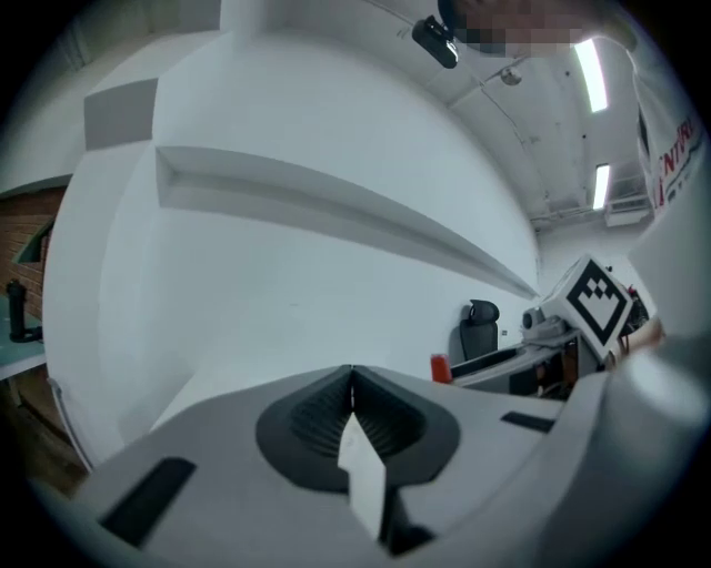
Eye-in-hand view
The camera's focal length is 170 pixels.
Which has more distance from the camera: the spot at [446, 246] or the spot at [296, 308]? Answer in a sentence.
The spot at [446, 246] sits farther back.

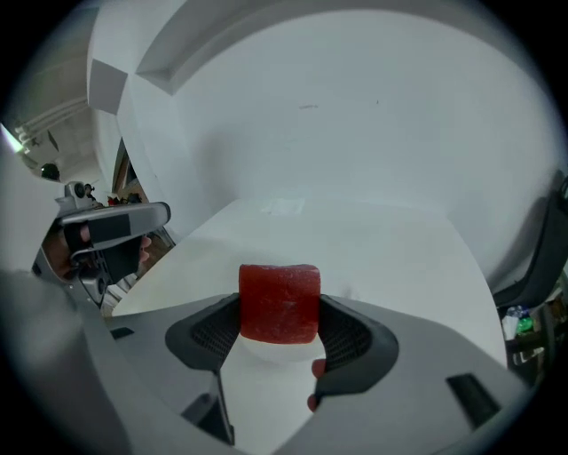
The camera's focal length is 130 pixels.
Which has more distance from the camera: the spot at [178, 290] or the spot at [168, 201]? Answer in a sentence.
The spot at [168, 201] sits farther back.

